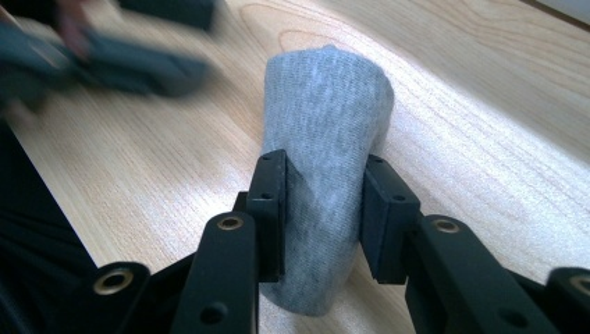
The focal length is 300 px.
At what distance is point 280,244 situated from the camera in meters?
0.072

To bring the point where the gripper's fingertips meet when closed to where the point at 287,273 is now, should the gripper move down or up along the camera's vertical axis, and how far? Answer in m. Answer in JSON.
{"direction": "down", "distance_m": 0.023}

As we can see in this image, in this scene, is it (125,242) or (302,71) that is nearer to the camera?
(302,71)

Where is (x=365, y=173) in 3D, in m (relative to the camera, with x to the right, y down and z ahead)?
(0.019, 0.002, 0.082)

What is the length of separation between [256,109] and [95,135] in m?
0.091

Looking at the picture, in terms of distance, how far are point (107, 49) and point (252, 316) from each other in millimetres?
95

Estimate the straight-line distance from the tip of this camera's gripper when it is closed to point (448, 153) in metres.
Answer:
0.051

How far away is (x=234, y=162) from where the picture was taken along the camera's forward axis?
135 mm

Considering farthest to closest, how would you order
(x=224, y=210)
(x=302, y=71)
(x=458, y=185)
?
(x=224, y=210) → (x=458, y=185) → (x=302, y=71)

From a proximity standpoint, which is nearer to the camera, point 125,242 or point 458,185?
point 458,185

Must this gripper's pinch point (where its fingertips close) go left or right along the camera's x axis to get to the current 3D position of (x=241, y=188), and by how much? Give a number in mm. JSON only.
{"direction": "left", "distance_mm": 32}

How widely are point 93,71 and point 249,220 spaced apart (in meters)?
0.080

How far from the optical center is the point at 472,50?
0.121 meters

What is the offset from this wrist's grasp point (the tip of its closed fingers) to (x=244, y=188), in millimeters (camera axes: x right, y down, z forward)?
(-30, 3, 18)

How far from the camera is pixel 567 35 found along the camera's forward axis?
0.113m

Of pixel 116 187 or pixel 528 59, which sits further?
pixel 116 187

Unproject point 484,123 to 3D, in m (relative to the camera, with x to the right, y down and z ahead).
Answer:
(0.071, -0.016, 0.113)

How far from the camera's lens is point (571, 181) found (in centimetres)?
10.1

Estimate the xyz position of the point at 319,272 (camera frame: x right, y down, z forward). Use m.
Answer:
(0.007, 0.029, 0.082)

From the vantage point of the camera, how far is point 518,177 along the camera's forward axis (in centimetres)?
10.6

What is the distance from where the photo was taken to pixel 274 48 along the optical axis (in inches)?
5.69

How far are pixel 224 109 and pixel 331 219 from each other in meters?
0.087

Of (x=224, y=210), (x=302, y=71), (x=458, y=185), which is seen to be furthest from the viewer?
(x=224, y=210)

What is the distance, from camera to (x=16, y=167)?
18.4cm

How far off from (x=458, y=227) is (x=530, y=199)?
0.193 feet

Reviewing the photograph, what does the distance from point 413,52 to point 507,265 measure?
3.46 inches

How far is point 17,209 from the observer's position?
184 millimetres
